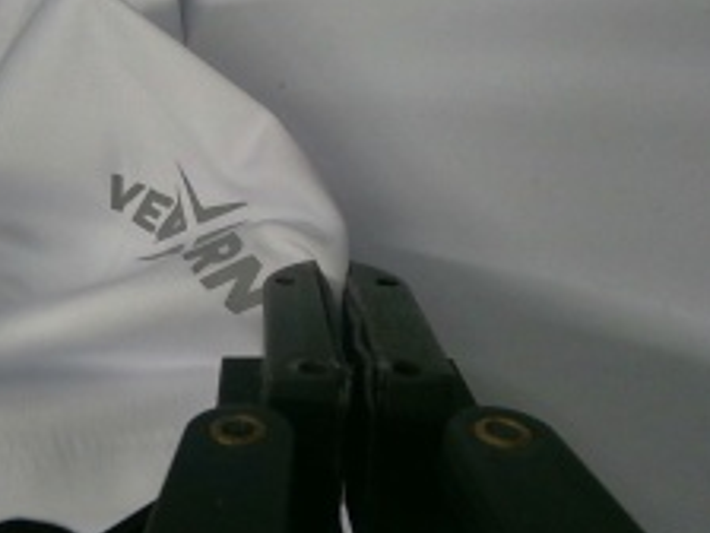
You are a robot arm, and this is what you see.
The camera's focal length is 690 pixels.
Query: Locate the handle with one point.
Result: No handle visible.
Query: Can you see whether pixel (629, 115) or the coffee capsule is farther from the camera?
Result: Not visible.
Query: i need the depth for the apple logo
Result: Apple logo not found.
